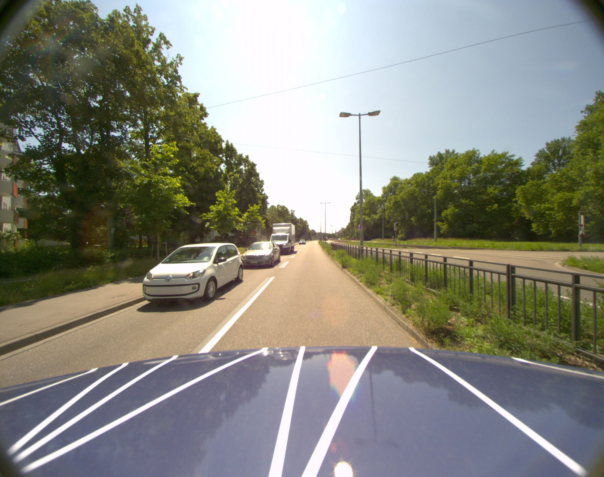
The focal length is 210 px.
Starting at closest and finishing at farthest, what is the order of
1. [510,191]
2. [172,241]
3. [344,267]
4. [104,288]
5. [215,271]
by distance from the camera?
1. [215,271]
2. [104,288]
3. [344,267]
4. [172,241]
5. [510,191]

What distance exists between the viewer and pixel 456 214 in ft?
166

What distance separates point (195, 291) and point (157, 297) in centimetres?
84

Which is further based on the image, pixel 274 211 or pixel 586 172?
pixel 274 211

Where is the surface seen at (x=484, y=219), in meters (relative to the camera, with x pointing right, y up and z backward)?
(41.16, 4.84, -48.27)

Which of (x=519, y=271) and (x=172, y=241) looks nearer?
(x=519, y=271)

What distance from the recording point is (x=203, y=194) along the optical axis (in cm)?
2303

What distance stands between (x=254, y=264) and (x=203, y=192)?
15.9 m

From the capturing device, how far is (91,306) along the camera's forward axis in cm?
528

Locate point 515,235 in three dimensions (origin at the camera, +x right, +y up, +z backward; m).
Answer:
(48.70, 1.24, -48.72)

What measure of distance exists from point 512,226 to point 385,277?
6657 centimetres

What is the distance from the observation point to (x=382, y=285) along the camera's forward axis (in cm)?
668

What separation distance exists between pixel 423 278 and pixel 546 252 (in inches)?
872

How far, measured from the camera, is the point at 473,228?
49730 mm

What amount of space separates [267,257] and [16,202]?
36148mm

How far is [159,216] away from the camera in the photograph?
10.5 metres

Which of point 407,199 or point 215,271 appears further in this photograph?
point 407,199

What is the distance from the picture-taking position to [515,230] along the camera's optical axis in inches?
1917

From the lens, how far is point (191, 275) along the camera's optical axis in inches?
204

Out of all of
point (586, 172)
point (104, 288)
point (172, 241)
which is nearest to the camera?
point (104, 288)

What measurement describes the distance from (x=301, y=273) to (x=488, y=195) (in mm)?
62633

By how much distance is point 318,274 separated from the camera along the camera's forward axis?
9836 millimetres

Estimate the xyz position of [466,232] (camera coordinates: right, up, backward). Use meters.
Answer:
(39.37, 2.11, -51.00)
